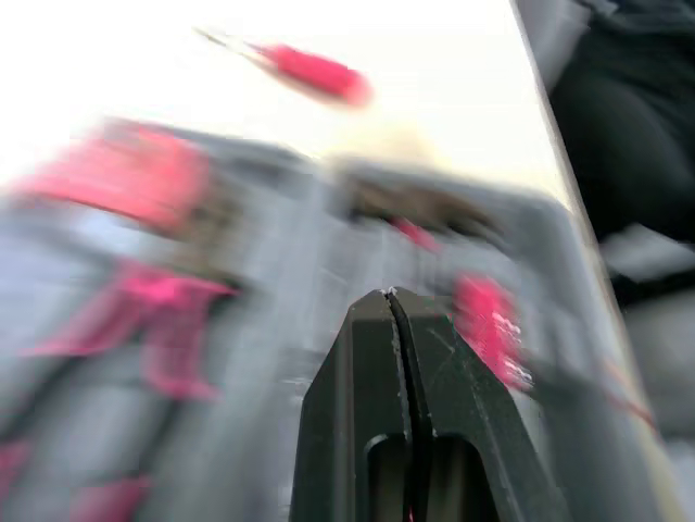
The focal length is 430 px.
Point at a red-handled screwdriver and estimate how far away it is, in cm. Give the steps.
Pixel: (324, 75)
Endpoints: (279, 72), (290, 46)
Size in the image = sqrt((290 - 279)^2 + (72 - 46)^2) = 28 px
True size: about 1.9 cm
Distance from the camera = focal length * true size / size in the image = 430 * 1.9 / 28 = 29.2 cm
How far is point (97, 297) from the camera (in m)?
0.15
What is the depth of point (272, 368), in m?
0.14
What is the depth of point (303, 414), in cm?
6.2
